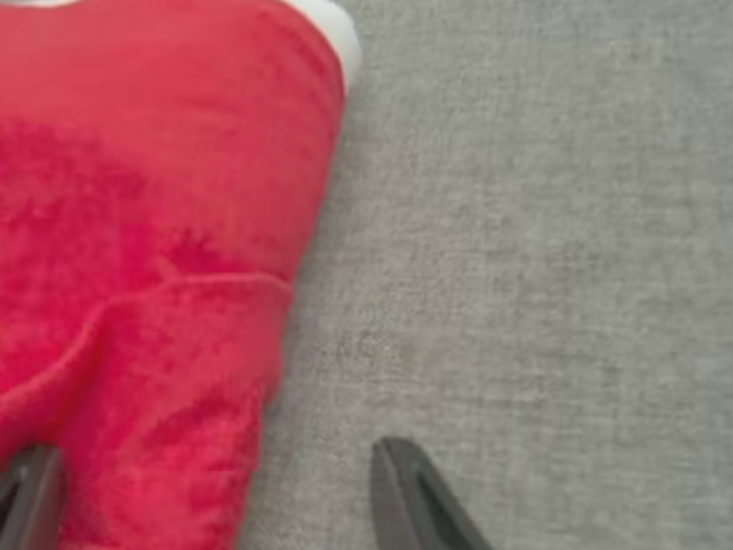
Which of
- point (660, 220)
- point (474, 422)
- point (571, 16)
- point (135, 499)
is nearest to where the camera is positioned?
point (135, 499)

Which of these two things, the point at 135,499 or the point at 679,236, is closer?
the point at 135,499

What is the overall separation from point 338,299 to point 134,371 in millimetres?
42

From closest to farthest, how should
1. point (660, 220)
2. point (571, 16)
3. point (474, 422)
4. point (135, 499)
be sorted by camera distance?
point (135, 499) → point (474, 422) → point (660, 220) → point (571, 16)

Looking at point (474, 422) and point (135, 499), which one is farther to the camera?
point (474, 422)

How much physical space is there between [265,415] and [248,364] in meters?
0.016

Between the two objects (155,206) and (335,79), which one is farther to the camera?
(335,79)

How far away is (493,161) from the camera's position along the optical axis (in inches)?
5.84

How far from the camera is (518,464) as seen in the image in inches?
4.22

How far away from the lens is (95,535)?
89 mm

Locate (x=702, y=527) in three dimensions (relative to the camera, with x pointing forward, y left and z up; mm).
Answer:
(100, -41, -31)

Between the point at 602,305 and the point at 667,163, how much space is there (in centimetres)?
3.3

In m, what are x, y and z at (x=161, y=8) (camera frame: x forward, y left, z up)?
(0.131, 0.034, 0.044)

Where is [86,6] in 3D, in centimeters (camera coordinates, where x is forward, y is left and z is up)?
(13.5, 4.9, 4.7)

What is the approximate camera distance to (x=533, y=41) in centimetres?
17.3

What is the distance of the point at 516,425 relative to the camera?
0.365ft

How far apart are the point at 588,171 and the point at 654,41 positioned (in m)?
0.039

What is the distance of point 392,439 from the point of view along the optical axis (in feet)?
0.337

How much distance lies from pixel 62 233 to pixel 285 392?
0.042m

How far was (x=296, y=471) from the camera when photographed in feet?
0.358

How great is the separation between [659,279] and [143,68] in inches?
3.30

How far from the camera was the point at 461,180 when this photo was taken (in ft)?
0.479

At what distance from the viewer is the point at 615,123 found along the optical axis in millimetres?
151
